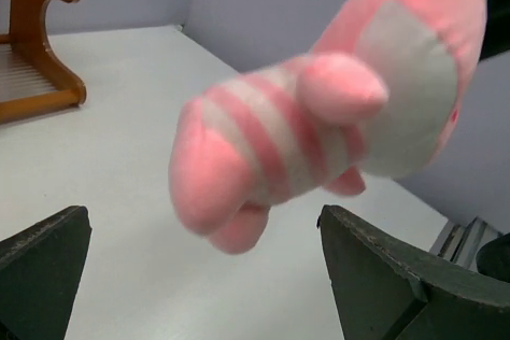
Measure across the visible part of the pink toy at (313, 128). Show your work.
True size ≈ 15.7 cm
Edges: (181, 221), (484, 9)
Size in pixels = sqrt((484 - 181)^2 + (221 - 9)^2) = 370 px
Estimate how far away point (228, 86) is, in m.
0.182
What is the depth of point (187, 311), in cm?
41.0
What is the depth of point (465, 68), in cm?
16.9
